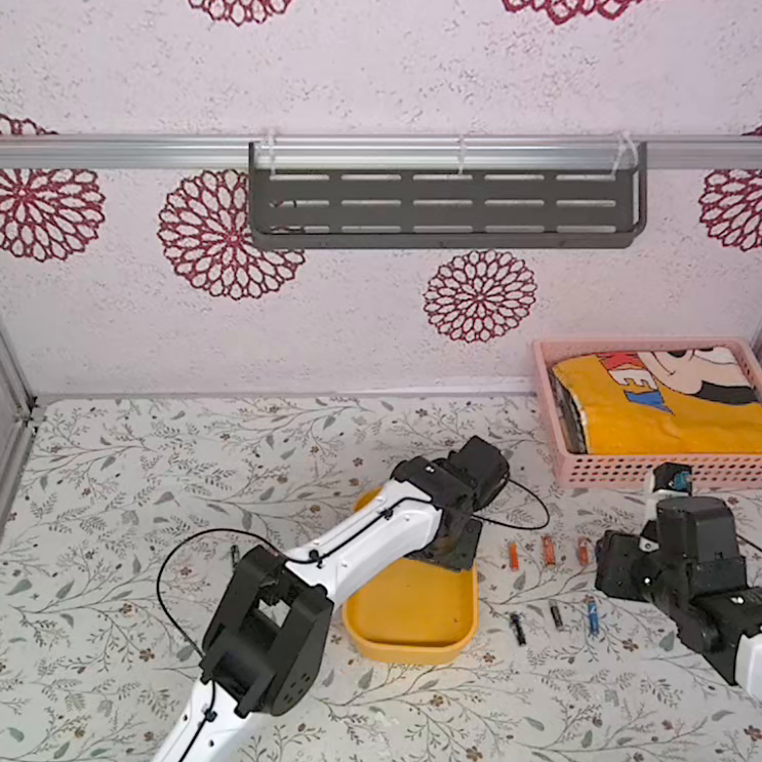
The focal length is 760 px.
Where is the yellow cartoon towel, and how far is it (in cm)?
(671, 401), 113.2 cm
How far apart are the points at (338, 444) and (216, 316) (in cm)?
27.0
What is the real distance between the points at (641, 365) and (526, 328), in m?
0.18
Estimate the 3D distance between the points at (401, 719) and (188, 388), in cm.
65.4
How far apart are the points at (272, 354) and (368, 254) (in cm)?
23.4
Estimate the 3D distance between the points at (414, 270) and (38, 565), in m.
0.68
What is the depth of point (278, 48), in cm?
87.4
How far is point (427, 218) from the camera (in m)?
0.96
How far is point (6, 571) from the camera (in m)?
1.04
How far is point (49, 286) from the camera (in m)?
1.12
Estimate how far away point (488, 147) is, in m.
0.95
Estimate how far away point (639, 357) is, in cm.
119.0
